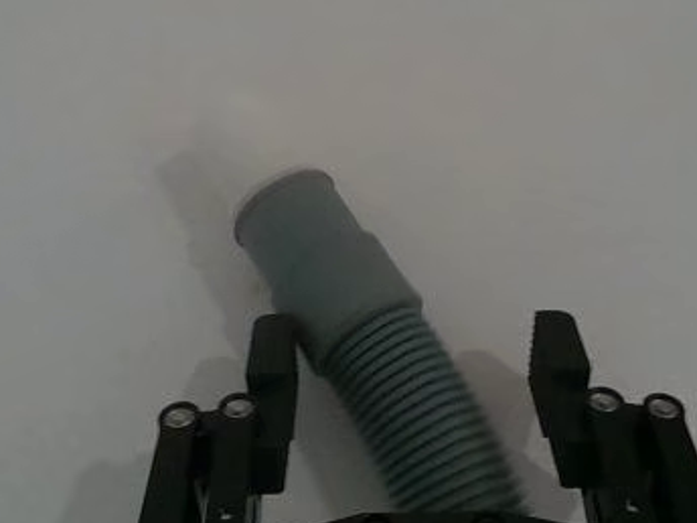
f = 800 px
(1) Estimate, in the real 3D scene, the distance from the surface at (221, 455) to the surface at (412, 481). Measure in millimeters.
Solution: about 39 mm
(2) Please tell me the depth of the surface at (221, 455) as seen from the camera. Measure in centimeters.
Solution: about 14.4 cm
